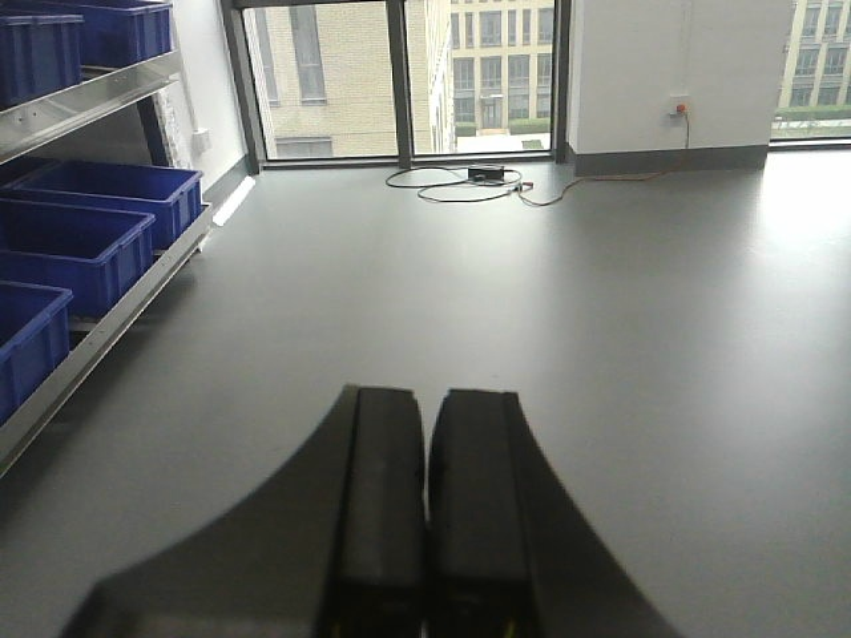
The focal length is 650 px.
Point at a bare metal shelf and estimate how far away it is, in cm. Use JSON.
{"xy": [80, 112], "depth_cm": 161.6}
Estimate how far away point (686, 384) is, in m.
1.577
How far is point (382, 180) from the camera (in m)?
3.175
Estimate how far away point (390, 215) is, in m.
2.727
